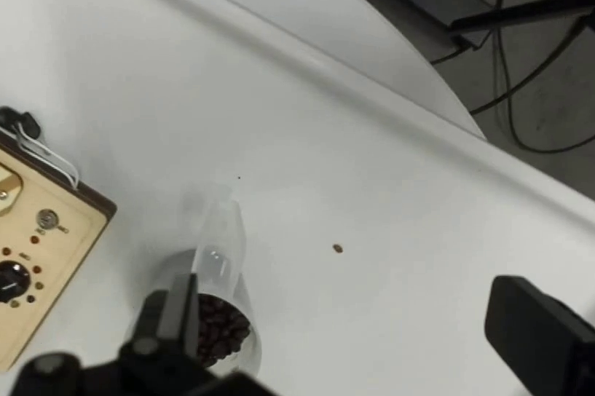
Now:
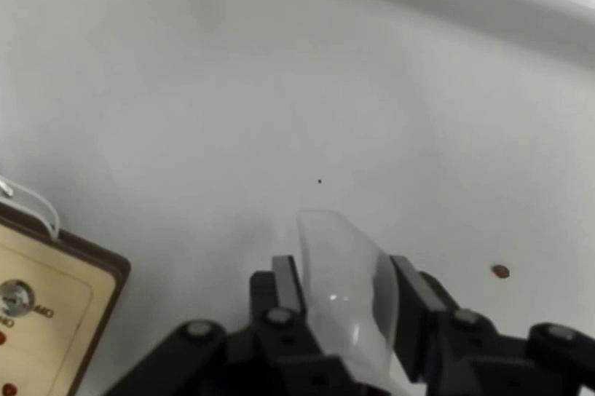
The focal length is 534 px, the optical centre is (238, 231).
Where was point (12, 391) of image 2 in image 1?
[38, 270]
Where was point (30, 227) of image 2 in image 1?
[61, 179]
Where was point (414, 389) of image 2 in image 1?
[272, 308]
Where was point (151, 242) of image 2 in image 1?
[131, 196]
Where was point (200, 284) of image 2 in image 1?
[157, 226]
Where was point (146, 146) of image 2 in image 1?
[136, 139]
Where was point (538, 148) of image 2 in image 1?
[371, 181]
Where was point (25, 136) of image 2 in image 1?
[63, 120]
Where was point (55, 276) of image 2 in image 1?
[72, 211]
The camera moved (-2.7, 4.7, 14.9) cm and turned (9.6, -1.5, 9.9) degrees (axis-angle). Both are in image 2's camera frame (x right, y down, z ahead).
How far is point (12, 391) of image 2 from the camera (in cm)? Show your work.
Match in image 1: (38, 270)
Lens distortion: small
With the camera's turn undone = (38, 270) rotated by (-9.6, 1.5, -9.9) degrees = (65, 395)
Shift in x = 65 - 12 = 53 px
Pixels from centre = 65 - 238 = -173 px
Depth = (focal length · move right - pixels from centre · move ahead) / shift = (534 · (-2.7) - (-173) · 14.9) / 53 = (-1441.8 - (-2577.7)) / 53 = 1135.9 / 53 = 21.4 cm
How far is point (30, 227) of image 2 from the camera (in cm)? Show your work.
Match in image 1: (61, 179)
Lens distortion: small
With the camera's turn undone = (61, 179) rotated by (-9.6, 1.5, -9.9) degrees = (77, 298)
Shift in y = 298 - 227 = 71 px
Pixels from centre = 298 - 231 = 67 px
Depth = (focal length · move down - pixels from centre · move ahead) / shift = (534 · 4.7 - 67 · 14.9) / 71 = (2509.8 - 998.3) / 71 = 1511.5 / 71 = 21.3 cm
